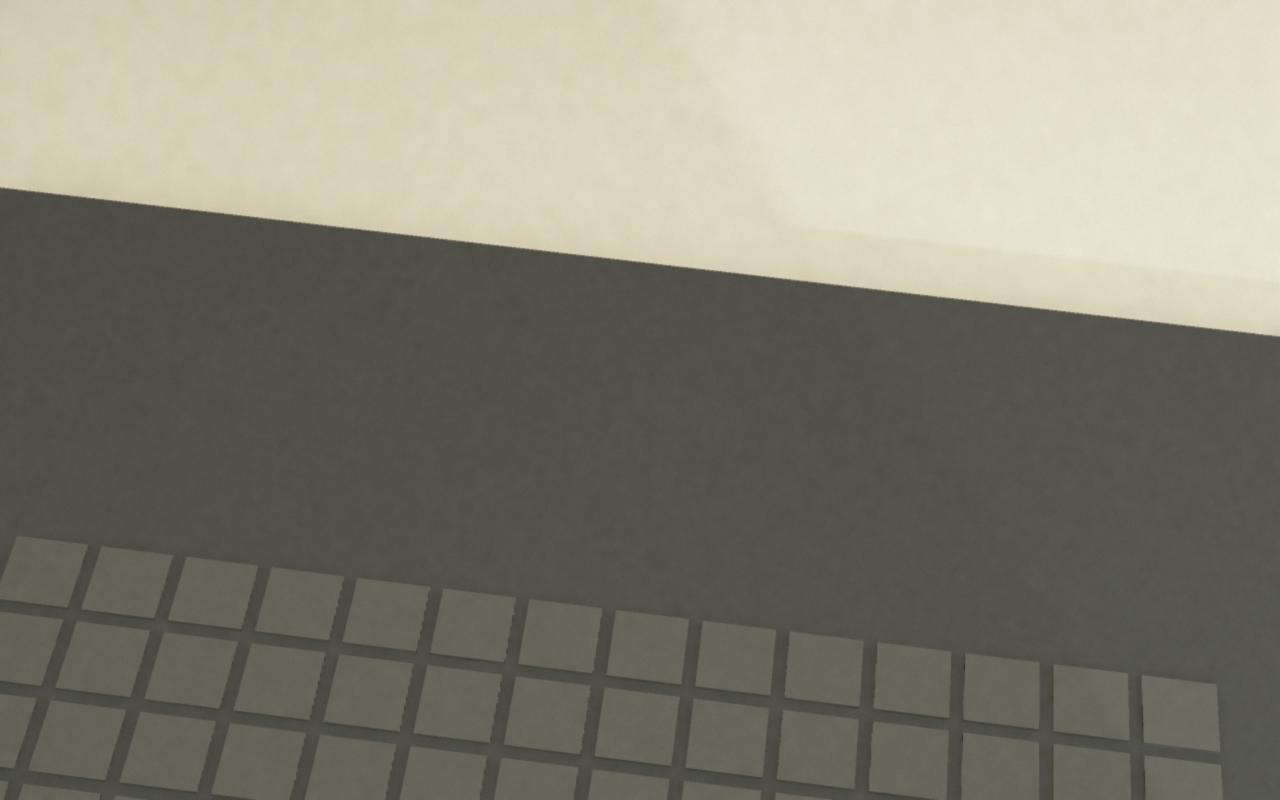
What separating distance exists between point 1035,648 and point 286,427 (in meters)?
0.176

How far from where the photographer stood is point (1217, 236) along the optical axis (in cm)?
51.8

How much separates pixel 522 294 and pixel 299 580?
0.094 m

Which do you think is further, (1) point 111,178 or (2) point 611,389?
(1) point 111,178

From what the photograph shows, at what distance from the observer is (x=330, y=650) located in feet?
1.392

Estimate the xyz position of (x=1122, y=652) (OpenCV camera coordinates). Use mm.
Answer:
(105, 55, 431)

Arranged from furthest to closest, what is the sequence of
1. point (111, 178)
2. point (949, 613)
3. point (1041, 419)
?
point (111, 178) → point (1041, 419) → point (949, 613)

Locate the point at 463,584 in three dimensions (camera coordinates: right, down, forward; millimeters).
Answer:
(-39, 40, 435)

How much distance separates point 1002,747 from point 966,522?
0.056 meters

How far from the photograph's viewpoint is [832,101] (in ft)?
1.777

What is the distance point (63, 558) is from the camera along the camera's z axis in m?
0.434

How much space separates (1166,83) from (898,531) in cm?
17.9

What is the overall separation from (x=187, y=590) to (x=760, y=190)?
0.609ft

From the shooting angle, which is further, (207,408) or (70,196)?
(70,196)

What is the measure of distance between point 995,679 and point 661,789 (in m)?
0.076

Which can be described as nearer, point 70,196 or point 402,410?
point 402,410

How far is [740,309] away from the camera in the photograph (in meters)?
0.483

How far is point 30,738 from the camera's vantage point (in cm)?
41.0

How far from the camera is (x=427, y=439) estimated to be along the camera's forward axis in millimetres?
457

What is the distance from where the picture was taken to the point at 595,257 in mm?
491

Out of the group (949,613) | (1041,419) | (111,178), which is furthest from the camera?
(111,178)

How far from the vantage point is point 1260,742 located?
41.9 cm

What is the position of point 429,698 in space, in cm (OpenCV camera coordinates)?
(-4.4, 6.3, 41.7)
